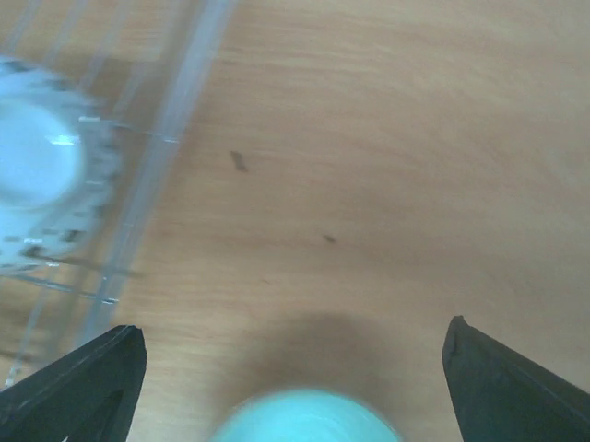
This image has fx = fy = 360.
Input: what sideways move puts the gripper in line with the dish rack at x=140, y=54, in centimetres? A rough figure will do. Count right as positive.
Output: -12
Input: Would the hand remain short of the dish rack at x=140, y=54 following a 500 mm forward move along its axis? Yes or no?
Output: no
